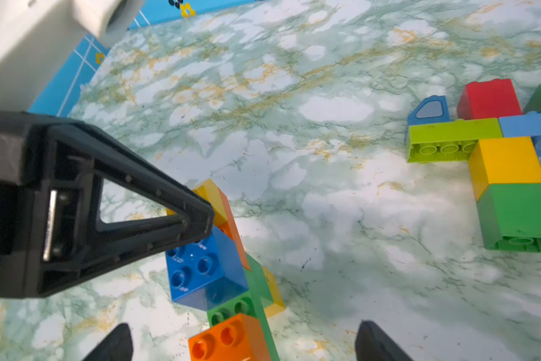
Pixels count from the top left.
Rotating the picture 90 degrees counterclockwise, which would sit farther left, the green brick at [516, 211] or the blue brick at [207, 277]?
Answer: The green brick.
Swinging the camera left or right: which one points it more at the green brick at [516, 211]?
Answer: Right.
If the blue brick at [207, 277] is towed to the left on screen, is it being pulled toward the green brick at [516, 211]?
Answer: No.
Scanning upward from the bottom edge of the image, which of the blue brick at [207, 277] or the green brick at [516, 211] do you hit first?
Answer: The blue brick.
